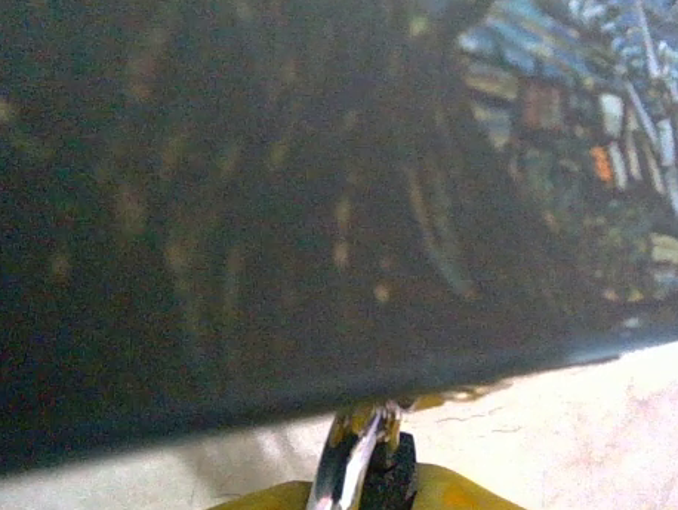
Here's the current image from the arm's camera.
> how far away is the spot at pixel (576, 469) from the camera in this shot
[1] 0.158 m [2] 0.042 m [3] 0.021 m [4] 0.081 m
[1] 0.158 m
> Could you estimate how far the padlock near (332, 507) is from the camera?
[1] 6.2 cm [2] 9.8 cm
[1] 6.2 cm
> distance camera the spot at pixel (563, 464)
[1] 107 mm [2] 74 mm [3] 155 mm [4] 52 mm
[3] 155 mm
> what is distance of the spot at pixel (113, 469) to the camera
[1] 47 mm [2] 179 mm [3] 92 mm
[3] 92 mm
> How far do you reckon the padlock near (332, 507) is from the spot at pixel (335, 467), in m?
0.004 m
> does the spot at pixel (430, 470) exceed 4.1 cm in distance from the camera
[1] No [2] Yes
[2] Yes
